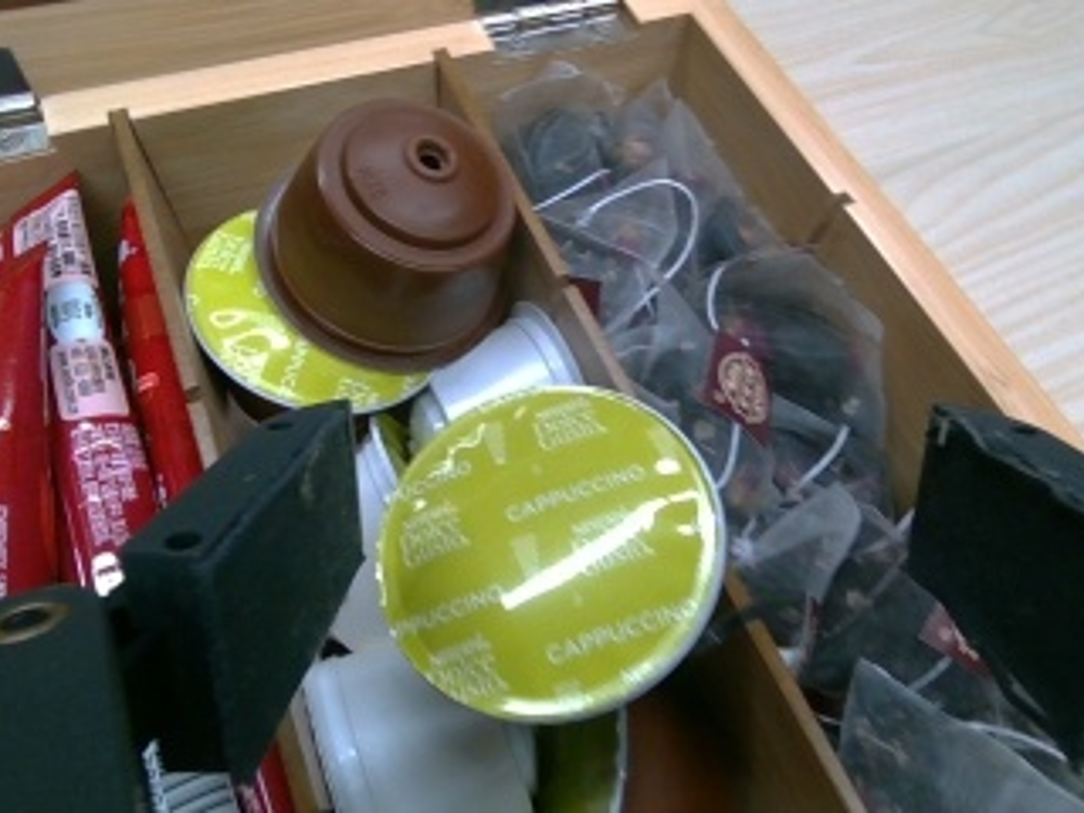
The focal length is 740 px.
Scanning the picture right to left like Arabic text, which would you reach first, the brown capsule at <387, 232> or the green-lidded capsule at <553, 550>?
the green-lidded capsule
If the image is revealed gradually from the bottom up, which of the green-lidded capsule at <553, 550> or the brown capsule at <387, 232> appears last?
the brown capsule
When the brown capsule at <387, 232> is pulled away from the green-lidded capsule at <553, 550>, which side of the brown capsule at <387, 232> goes first, right or left?
left
If y grows downward from the top of the photo, does the brown capsule at <387, 232> have a smaller y than the green-lidded capsule at <553, 550>?
yes
